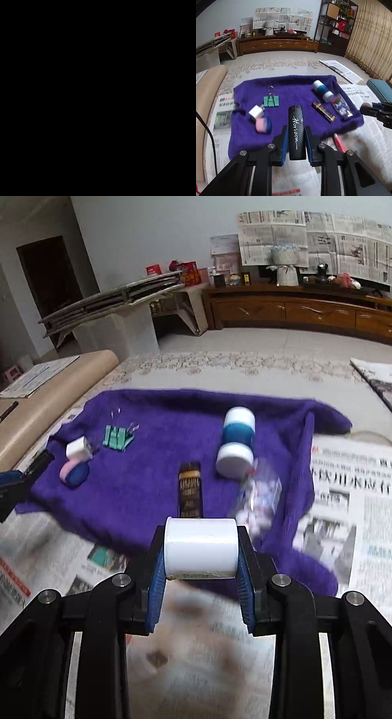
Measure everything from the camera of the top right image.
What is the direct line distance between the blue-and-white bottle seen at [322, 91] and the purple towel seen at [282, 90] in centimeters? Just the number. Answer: 12.9
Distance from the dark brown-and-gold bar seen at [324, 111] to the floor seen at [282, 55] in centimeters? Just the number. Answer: 168.9
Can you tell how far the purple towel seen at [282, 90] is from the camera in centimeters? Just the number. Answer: 30.1
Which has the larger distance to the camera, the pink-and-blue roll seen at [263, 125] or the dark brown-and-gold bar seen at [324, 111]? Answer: dark brown-and-gold bar
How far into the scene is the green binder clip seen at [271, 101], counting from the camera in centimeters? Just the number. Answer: 24.8
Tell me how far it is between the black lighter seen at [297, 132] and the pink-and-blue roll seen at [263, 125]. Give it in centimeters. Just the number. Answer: 10.6
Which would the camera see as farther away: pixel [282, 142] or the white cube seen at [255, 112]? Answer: white cube seen at [255, 112]
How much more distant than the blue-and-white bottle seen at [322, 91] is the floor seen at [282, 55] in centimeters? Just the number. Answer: 138.9
